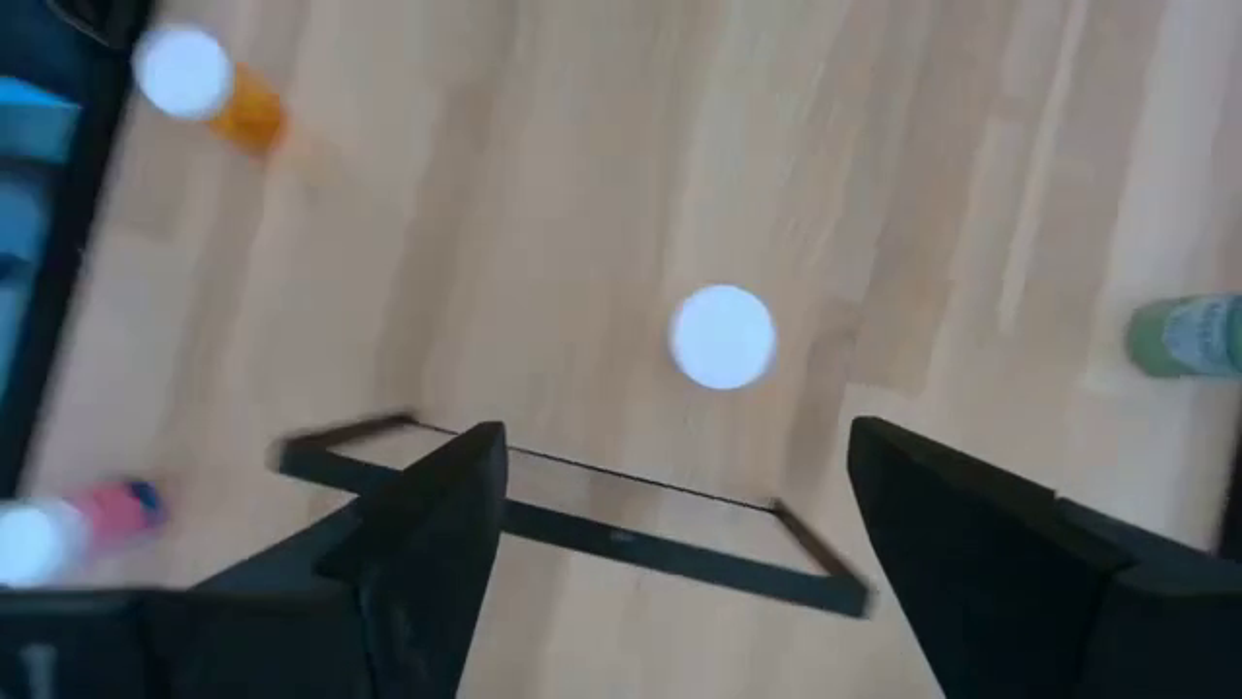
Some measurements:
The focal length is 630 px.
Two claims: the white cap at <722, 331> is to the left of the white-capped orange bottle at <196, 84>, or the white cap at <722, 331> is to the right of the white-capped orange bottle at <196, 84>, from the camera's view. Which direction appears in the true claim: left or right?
right
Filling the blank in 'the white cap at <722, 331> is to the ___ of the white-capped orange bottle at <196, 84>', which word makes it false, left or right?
left
